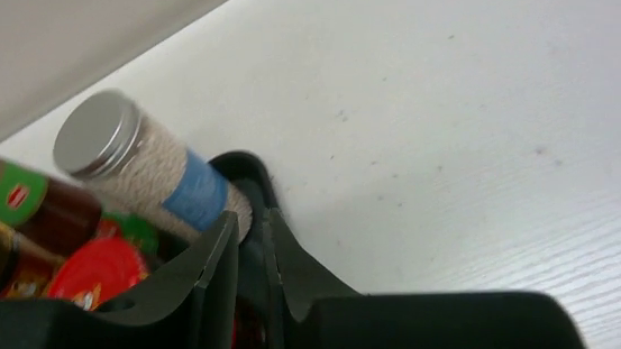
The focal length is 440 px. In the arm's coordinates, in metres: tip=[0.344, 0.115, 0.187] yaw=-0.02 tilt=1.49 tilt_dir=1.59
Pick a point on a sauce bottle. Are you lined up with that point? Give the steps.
Sauce bottle: at (28, 198)
Where the gripper would land if lowered vertically: (393, 329)
Error right in the image ≈ -0.181 m
Error up in the image ≈ 0.074 m
Image right, in the arm's axes = (cos(yaw), sin(yaw)) = (cos(-0.02), sin(-0.02)) = (1.000, -0.020)
Image up, in the arm's axes = (-sin(yaw), cos(yaw)) = (0.020, 1.000)
Move = error right × image right + error up × image up = -0.181 × (1.000, -0.020) + 0.074 × (0.020, 1.000) = (-0.180, 0.078) m
New position = tip + move = (0.344, 0.115) + (-0.180, 0.078) = (0.164, 0.193) m
Distance to move = √((-0.180)² + 0.078²) = 0.196 m
Lined up (within 0.02 m)? 0.196 ≥ 0.02, so no
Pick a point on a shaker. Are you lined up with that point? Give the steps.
Shaker: at (145, 164)
Where the gripper would land if lowered vertically: (393, 329)
Error right in the image ≈ -0.098 m
Error up in the image ≈ 0.081 m
Image right, in the arm's axes = (cos(yaw), sin(yaw)) = (cos(-0.02), sin(-0.02)) = (1.000, -0.020)
Image up, in the arm's axes = (-sin(yaw), cos(yaw)) = (0.020, 1.000)
Move = error right × image right + error up × image up = -0.098 × (1.000, -0.020) + 0.081 × (0.020, 1.000) = (-0.096, 0.083) m
New position = tip + move = (0.344, 0.115) + (-0.096, 0.083) = (0.248, 0.198) m
Distance to move = √((-0.096)² + 0.083²) = 0.127 m
Lined up (within 0.02 m)? 0.127 ≥ 0.02, so no
